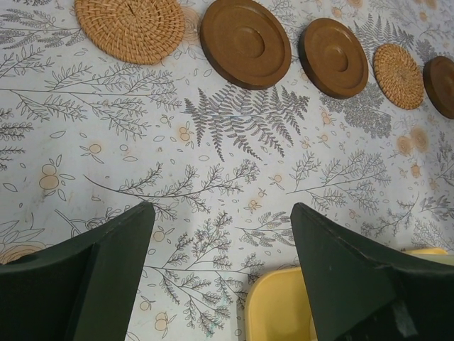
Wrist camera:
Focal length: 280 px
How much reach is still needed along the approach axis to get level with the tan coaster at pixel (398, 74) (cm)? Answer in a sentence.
In the pointing direction, the distance still to close between the jaws and the tan coaster at pixel (398, 74) is 29.6 centimetres.
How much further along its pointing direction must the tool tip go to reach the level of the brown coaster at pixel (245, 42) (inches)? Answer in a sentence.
Along the gripper's pointing direction, the brown coaster at pixel (245, 42) lies ahead of the fingertips by 8.9 inches.
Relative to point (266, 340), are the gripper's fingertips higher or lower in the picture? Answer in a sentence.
The gripper's fingertips are higher in the picture.
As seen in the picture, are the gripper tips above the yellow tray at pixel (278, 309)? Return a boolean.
True.
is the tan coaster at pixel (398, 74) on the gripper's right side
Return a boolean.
True
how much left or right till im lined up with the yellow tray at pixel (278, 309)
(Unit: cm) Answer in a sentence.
I need to move sideways to line up with the yellow tray at pixel (278, 309), and the move is 5.0 centimetres right.
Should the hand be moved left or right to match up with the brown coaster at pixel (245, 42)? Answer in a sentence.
To bring the tool in line with the brown coaster at pixel (245, 42), nudge it right.
